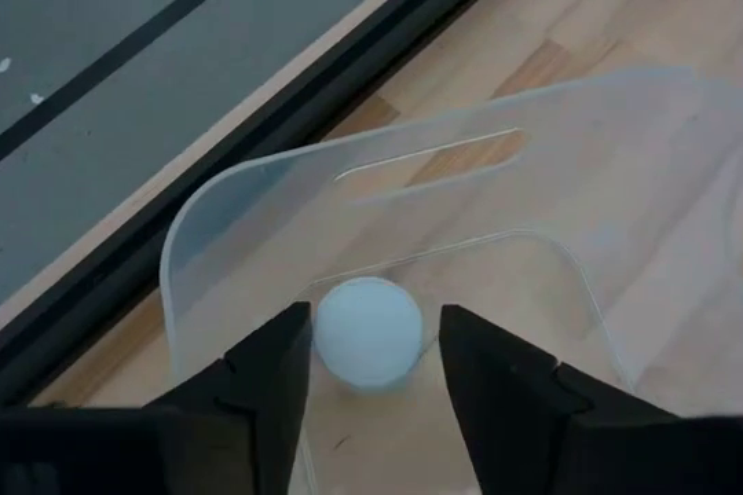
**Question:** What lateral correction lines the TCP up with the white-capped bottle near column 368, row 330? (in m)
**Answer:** 0.004 metres left

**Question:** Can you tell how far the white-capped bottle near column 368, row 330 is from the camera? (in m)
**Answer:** 0.103 metres

